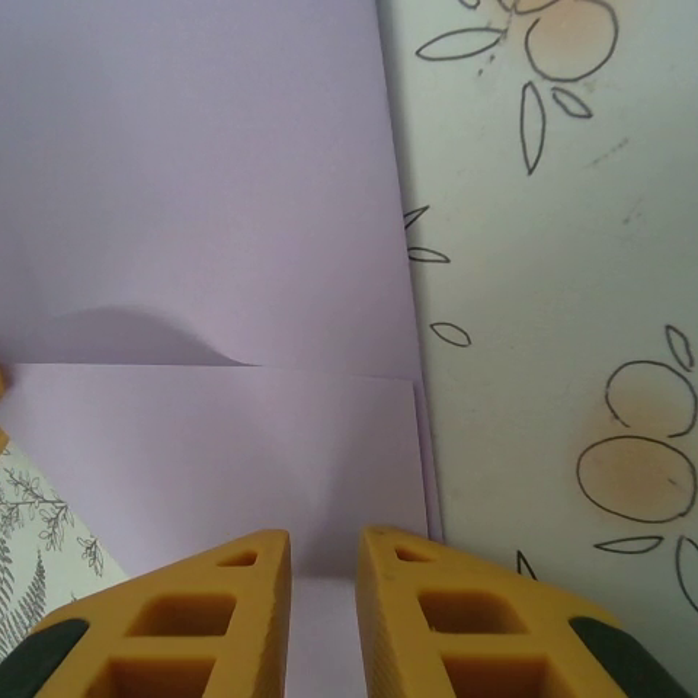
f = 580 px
Prompt: To grab the paper at 192,189, do I steer left or right?
Response: Pretty sure it's left.

Prompt: Gripper-frame vertical error to the paper at 192,189?
Response: Move 5.2 centimeters up.

Prompt: Along the gripper's pointing direction, how far is the fingertip plane from the paper at 192,189?
Response: Around 3.5 centimeters forward.

